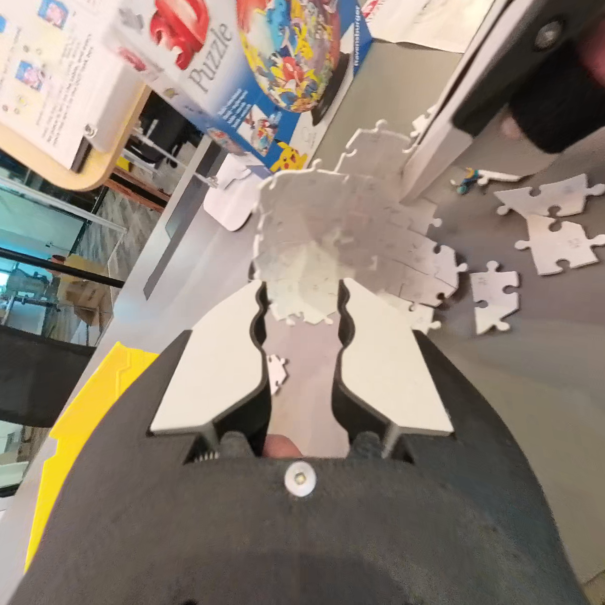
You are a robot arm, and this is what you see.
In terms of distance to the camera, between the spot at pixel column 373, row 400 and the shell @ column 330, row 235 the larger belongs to the shell @ column 330, row 235.
